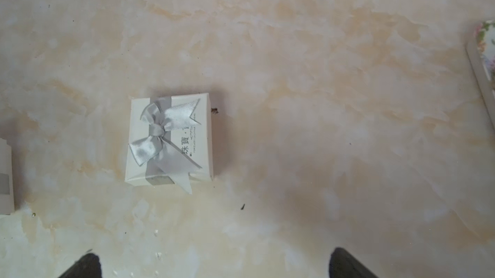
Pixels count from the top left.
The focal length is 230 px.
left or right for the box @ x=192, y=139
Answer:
left
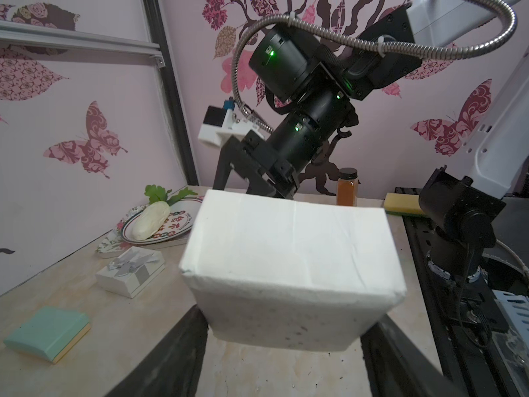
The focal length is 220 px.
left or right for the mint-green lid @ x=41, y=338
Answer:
left
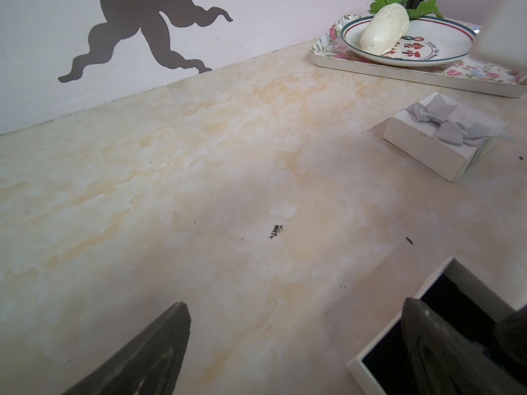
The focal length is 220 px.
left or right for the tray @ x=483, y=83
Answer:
right
